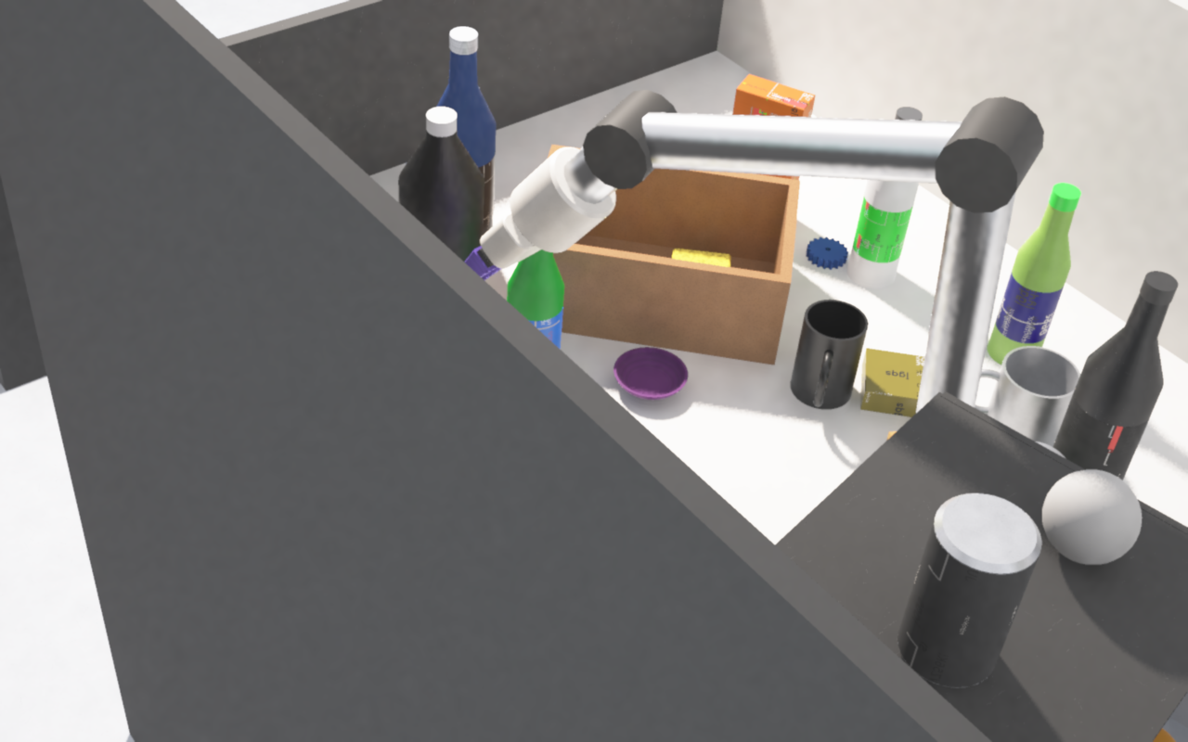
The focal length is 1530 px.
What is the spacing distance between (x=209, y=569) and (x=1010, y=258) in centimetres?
104.6

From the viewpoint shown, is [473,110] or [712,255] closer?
[473,110]

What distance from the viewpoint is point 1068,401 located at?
1608 mm

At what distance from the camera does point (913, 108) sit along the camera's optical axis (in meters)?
1.74

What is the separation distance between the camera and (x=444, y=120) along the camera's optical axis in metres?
1.51

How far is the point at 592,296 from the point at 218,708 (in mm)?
652

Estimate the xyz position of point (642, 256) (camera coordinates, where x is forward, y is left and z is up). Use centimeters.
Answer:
(168.0, -5.4, 12.6)

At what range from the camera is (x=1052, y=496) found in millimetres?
1070

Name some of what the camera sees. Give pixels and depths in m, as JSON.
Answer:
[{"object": "ball", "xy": [1091, 517], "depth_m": 1.044}, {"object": "bottle", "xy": [1118, 387], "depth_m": 1.457}]

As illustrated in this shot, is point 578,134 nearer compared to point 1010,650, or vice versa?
point 1010,650

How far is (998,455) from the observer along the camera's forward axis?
116.4 centimetres

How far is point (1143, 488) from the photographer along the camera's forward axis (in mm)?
1635

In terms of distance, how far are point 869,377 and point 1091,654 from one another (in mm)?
694

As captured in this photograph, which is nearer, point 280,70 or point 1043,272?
point 1043,272

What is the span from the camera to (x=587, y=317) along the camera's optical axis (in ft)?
5.71

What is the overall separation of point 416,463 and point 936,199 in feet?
3.84

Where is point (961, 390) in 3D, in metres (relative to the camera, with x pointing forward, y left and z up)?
(1.256, -0.302, -0.016)

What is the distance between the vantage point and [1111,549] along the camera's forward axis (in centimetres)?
104.9
